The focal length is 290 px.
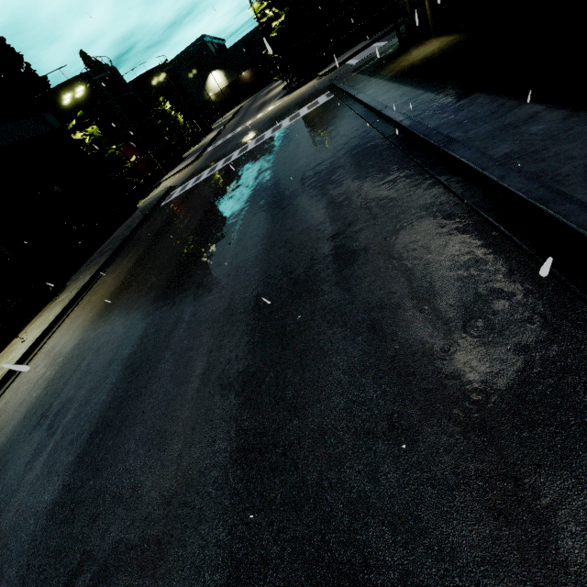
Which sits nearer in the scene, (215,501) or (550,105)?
(215,501)

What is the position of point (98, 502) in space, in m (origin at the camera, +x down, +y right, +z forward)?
(3.10, -2.89, 4.36)

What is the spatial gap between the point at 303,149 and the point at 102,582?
13.6 meters

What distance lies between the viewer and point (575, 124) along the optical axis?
4500 mm

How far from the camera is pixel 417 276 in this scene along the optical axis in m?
4.31

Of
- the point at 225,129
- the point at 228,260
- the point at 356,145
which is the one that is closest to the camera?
the point at 228,260

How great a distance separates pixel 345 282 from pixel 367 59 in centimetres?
2202

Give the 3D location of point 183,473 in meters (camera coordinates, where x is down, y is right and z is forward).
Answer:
(2.42, -1.47, 3.95)

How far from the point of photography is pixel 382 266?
4859 mm

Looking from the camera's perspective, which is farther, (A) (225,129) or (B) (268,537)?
(A) (225,129)

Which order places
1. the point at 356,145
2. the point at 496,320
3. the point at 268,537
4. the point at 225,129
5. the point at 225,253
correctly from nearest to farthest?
the point at 268,537 < the point at 496,320 < the point at 225,253 < the point at 356,145 < the point at 225,129

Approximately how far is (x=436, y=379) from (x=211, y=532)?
2965 millimetres

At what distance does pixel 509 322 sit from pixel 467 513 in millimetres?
1928

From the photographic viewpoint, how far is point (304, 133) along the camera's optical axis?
14.8 m

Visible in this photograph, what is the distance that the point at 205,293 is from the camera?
24.8ft

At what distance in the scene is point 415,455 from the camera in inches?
109

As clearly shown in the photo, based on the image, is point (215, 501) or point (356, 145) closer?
point (215, 501)

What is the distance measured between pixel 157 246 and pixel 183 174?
1886 cm

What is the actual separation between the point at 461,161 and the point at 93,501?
829cm

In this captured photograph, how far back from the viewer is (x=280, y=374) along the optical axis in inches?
170

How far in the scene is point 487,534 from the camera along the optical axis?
2.18 m

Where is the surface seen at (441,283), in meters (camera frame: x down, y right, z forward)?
(-0.13, 2.02, 4.00)

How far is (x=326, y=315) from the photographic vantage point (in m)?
4.69
